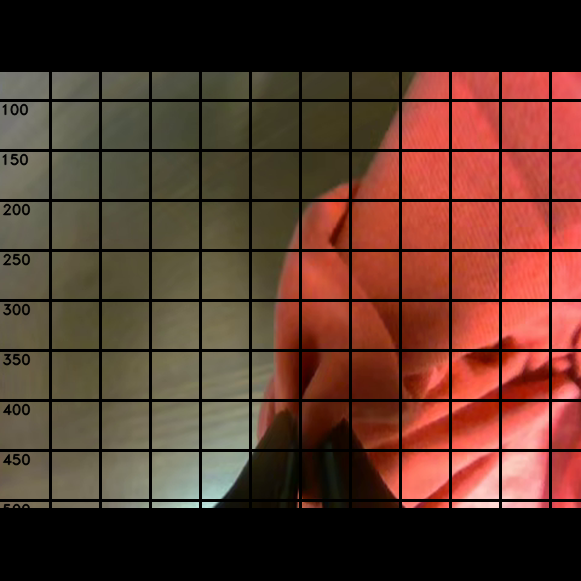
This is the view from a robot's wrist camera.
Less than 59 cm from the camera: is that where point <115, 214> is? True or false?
True.
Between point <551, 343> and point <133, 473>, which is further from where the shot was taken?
Point <133, 473>.
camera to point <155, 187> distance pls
32.6 cm.
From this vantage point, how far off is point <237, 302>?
29.9 cm.
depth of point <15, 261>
42.2 cm.
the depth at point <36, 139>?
38.8 cm.
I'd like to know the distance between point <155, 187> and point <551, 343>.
29.8 cm.
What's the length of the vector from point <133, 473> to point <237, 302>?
20.4 cm.
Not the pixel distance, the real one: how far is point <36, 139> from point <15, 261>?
12.8 cm.
